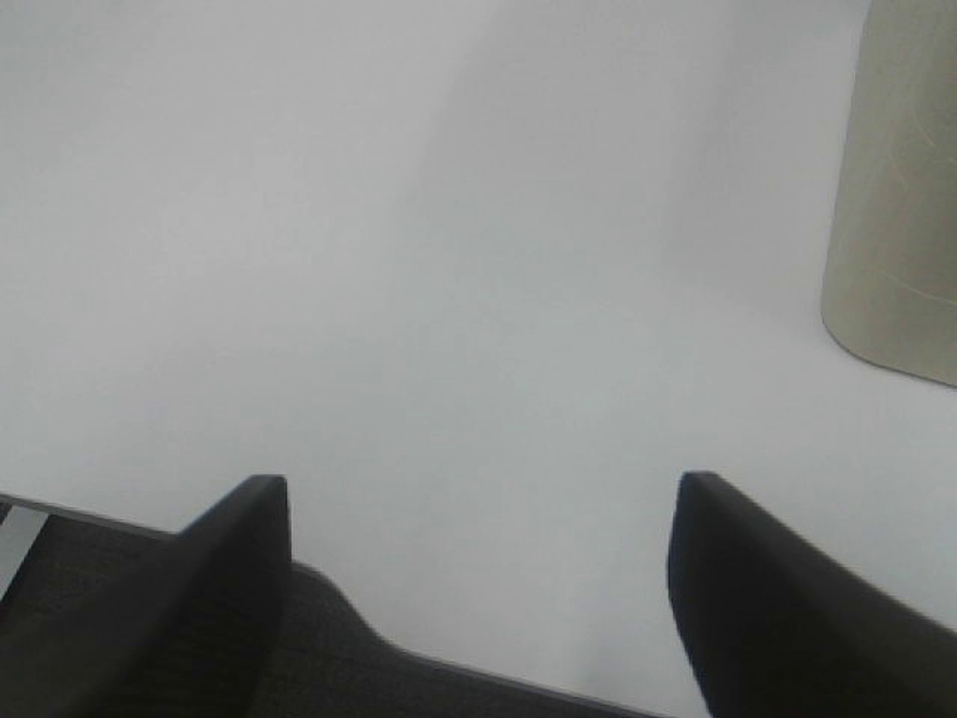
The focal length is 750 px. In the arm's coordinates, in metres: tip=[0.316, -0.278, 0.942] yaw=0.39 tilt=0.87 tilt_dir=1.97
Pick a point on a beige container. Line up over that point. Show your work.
Beige container: pixel (897, 195)
Spot straight below the gripper: (471, 661)
Error right in the image ≈ 0.167 m
Error up in the image ≈ 0.158 m
Image right, in the arm's axes = (cos(yaw), sin(yaw)) = (cos(0.39), sin(0.39)) = (0.925, 0.380)
Image up, in the arm's axes = (-sin(yaw), cos(yaw)) = (-0.380, 0.925)
Move = error right × image right + error up × image up = 0.167 × (0.925, 0.380) + 0.158 × (-0.380, 0.925) = (0.094, 0.210) m
New position = tip + move = (0.316, -0.278) + (0.094, 0.210) = (0.410, -0.068) m
Length of the move = √(0.094² + 0.210²) = 0.230 m
Lined up to begin with (within 0.02 m)? 0.230 ≥ 0.02, so no
